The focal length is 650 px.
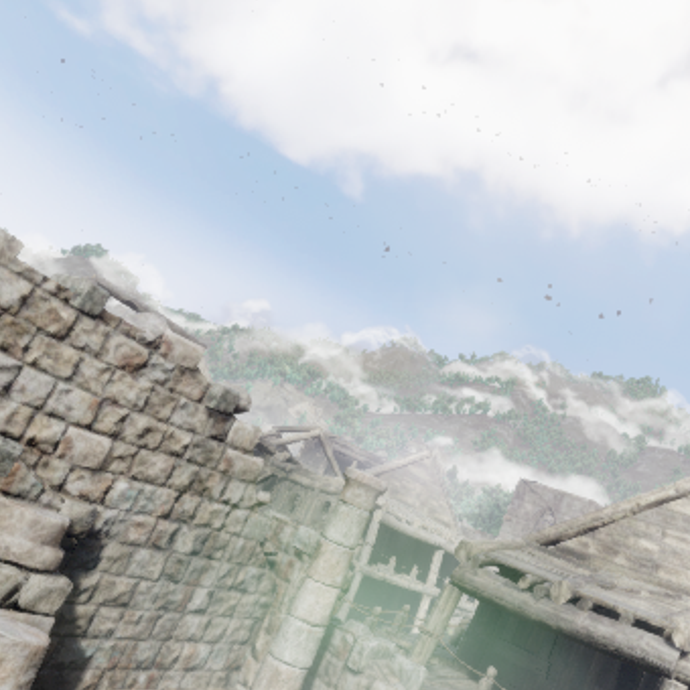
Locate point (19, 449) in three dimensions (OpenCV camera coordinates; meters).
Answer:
(-3.48, 1.20, 7.75)

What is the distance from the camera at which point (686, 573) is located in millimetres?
11915

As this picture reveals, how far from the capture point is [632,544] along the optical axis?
1288 cm

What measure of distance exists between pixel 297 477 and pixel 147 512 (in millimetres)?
22916

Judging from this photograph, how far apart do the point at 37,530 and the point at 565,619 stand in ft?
27.2

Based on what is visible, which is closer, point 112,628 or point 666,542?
point 112,628

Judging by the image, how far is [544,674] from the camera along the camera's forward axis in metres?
12.3

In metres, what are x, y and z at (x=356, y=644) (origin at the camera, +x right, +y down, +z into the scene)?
(0.23, 4.86, 10.27)

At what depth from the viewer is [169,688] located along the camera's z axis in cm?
1000

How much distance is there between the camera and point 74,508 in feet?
26.8

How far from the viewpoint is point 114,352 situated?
8.74m

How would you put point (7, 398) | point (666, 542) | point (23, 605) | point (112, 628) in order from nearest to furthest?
point (23, 605) → point (7, 398) → point (112, 628) → point (666, 542)

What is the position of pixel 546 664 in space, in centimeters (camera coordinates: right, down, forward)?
(415, 661, 1244)

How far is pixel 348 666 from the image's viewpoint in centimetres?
1020

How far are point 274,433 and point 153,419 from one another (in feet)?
113

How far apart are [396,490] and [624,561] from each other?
18.6 m

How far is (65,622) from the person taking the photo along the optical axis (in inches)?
341

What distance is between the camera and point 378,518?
2702 centimetres

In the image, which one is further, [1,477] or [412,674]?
[412,674]

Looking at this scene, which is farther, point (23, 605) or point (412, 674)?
point (412, 674)

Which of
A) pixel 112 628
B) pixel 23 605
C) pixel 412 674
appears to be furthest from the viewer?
pixel 412 674

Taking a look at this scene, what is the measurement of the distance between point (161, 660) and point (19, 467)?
3959 mm

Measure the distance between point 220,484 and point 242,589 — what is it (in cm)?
202
